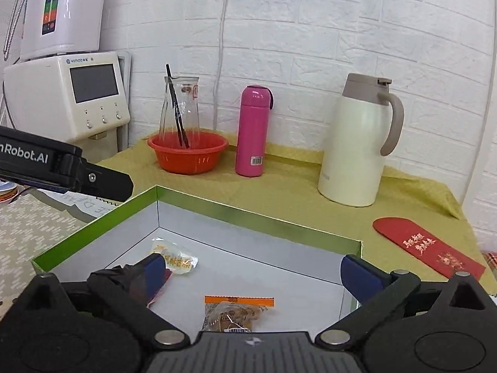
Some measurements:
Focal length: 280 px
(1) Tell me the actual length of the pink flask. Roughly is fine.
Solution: Approx. 20 cm.
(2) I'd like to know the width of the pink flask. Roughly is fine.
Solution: Approx. 6 cm.
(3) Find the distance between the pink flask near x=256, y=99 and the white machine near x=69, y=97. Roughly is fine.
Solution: Approx. 46 cm.
